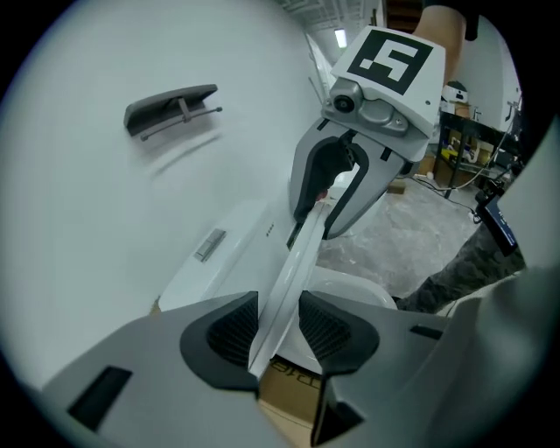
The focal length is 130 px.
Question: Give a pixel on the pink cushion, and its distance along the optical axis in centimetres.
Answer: Not in view.

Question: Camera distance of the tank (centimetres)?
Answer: 26.0 cm.

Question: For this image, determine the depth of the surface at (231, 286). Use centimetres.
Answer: 25.9 cm.

